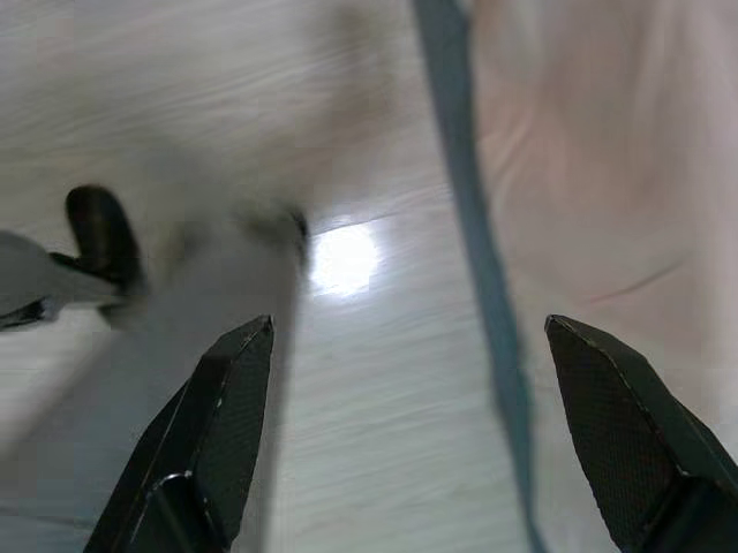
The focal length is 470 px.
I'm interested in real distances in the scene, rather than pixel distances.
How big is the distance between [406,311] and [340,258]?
4.47 inches

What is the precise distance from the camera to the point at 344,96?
1.842 feet

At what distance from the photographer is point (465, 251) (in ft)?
2.001

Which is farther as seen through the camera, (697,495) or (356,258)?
(356,258)

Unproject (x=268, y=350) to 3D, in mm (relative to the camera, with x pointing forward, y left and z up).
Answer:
(112, 24, -19)

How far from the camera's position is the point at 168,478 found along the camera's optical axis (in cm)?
6.7

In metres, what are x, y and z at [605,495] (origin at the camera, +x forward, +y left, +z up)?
(0.085, -0.044, -0.041)

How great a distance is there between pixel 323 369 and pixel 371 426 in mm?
119

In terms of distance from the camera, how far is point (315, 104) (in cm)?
57.3

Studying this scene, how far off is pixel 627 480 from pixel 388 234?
0.521 metres

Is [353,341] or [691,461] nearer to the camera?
[691,461]

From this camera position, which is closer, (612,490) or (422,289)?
(612,490)

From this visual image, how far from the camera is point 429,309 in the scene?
0.622 meters

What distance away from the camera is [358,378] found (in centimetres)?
63.9

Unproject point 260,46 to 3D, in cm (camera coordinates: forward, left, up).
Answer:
(54.9, 12.6, 26.2)

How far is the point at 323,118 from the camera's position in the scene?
57.6 centimetres

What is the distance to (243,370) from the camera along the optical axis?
0.296ft

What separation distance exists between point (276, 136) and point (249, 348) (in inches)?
20.65

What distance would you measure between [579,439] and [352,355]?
0.541 meters

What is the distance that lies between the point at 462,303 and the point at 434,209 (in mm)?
132

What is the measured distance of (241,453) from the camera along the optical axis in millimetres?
84
